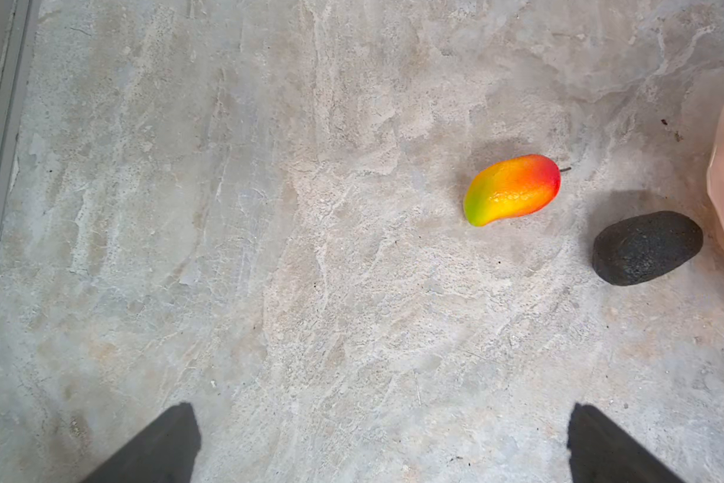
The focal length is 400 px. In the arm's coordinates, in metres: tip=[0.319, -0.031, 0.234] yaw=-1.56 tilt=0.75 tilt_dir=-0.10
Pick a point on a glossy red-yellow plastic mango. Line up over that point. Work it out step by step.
Glossy red-yellow plastic mango: at (513, 188)
Going straight down, the gripper lands at: (357, 339)
Error right in the picture: about 0.119 m
Error up in the picture: about 0.104 m
Picture right, in the arm's axes = (cos(yaw), sin(yaw)) = (cos(-1.56), sin(-1.56)) = (0.011, -1.000)
Picture up, in the arm's axes = (-sin(yaw), cos(yaw)) = (1.000, 0.011)
Move = error right * picture right + error up * picture up = 0.119 * (0.011, -1.000) + 0.104 * (1.000, 0.011) = (0.105, -0.118) m
New position = tip + move = (0.319, -0.031) + (0.105, -0.118) = (0.424, -0.149) m
Length of the move = sqrt(0.105^2 + (-0.118)^2) = 0.158 m
Lined up before the move (within 0.02 m)? 0.158 >= 0.02, so no
